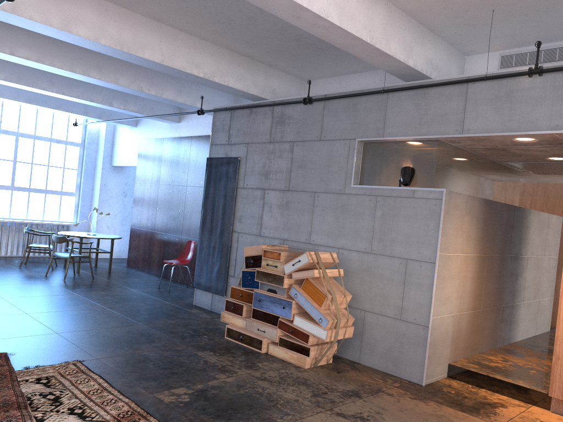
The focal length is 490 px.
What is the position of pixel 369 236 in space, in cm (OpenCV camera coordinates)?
(82, 18, 588)

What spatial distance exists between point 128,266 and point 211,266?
496cm

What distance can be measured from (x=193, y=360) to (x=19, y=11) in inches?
162

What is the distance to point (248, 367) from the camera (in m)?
5.26

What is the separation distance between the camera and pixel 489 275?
6.32 meters

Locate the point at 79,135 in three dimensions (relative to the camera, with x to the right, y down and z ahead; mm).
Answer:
(-5895, -2287, 12910)

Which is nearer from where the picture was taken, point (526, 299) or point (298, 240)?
point (298, 240)

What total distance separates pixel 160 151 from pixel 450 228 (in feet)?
25.8

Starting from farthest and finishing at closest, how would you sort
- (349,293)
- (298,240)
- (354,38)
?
(298,240) → (349,293) → (354,38)

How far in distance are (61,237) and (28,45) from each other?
3779 millimetres

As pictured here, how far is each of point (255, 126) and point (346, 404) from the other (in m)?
4.46

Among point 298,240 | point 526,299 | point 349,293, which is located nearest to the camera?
point 349,293

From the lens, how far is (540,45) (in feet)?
15.0

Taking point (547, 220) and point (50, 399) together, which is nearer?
point (50, 399)

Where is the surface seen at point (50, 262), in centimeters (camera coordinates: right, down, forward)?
(-492, 81, 951)

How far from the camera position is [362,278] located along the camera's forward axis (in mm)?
5911

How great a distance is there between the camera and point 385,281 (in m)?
5.68

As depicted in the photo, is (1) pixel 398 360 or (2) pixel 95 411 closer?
(2) pixel 95 411

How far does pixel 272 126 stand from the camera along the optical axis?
7.20 m

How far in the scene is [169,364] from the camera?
510 cm

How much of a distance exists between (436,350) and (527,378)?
1.04m

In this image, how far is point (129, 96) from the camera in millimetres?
9981

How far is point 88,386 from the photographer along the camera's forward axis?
425cm
